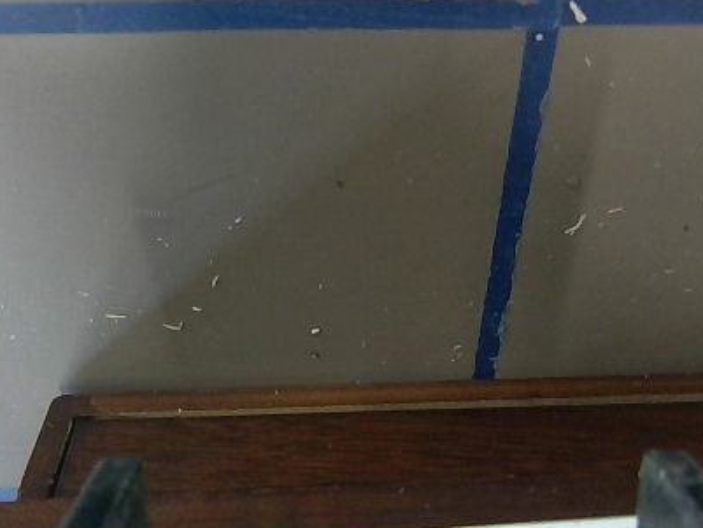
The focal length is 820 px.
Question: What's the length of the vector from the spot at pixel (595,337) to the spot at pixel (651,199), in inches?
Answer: 2.7 inches.

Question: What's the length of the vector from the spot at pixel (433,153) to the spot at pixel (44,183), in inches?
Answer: 5.3 inches.

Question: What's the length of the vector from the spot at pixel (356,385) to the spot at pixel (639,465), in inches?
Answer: 4.5 inches.

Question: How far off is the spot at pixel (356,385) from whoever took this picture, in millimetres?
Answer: 346 millimetres.

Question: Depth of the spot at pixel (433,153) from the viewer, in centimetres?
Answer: 27.9 centimetres.

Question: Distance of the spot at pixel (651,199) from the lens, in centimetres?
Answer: 29.4 centimetres.

